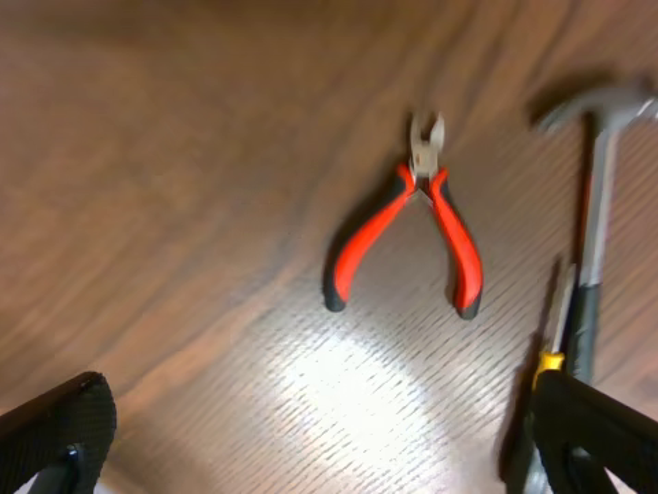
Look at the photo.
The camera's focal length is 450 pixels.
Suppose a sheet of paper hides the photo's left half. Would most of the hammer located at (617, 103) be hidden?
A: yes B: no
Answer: B
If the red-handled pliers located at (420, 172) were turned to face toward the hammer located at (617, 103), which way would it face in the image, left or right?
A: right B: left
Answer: A
